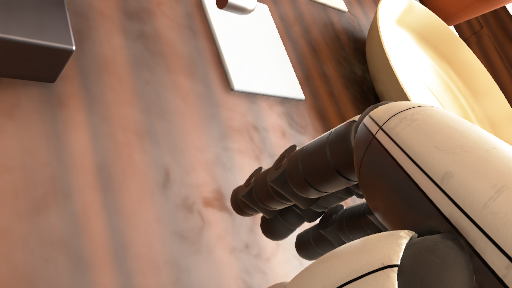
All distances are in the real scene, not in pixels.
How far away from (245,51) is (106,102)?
17.5 centimetres

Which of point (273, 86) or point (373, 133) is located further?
point (273, 86)

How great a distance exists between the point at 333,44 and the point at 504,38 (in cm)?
137.5

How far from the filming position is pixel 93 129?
0.33m

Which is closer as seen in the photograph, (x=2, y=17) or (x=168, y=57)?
(x=2, y=17)

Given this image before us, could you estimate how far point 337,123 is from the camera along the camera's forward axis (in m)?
0.54

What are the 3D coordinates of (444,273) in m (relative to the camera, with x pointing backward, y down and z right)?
(-0.095, 0.025, 0.037)

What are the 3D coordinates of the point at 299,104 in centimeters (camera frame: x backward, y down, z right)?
(-50.8, -4.1, 4.5)

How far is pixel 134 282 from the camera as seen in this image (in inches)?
11.69

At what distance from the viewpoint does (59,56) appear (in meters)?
0.31

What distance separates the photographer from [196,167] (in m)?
0.38

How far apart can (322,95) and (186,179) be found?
237mm

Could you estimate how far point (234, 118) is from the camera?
432 millimetres

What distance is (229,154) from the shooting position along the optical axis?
405 mm

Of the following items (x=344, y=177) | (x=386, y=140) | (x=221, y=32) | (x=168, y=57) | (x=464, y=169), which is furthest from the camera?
(x=221, y=32)

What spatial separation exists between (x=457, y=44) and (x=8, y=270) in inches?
28.01

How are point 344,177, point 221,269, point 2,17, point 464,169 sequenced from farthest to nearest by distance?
point 221,269
point 2,17
point 344,177
point 464,169

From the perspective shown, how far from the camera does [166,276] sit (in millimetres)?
313

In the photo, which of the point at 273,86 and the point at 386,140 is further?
the point at 273,86

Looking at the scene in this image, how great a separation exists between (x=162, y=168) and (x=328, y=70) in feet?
0.97

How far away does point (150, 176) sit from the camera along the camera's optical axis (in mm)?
344

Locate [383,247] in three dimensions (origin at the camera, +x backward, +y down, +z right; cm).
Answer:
(-10.5, 2.2, 2.7)

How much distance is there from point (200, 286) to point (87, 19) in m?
0.22
